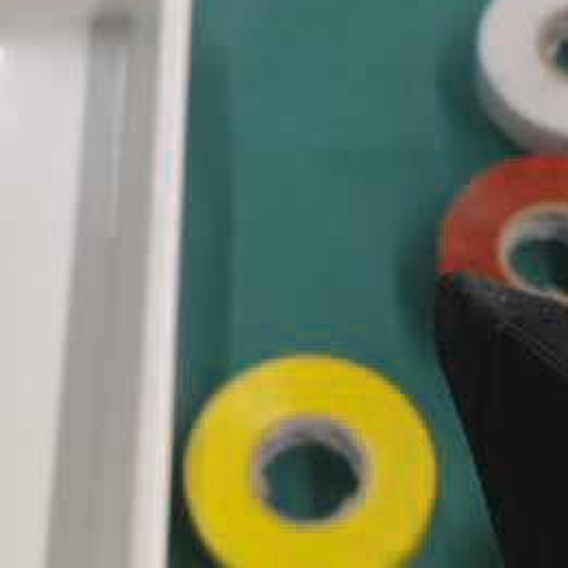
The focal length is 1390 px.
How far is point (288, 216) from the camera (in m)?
0.475
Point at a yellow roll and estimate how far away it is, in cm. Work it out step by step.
Position in the image: (247, 519)
Edge pixels: (183, 482), (436, 482)
Size in pixels = 436 - 183 = 253 px
Real size ~ 7.4 cm
Depth = focal length * real size / size in pixels = 1390 * 7.4 / 253 = 40.7 cm
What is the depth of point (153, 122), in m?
0.455
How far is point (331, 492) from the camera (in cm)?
42.4
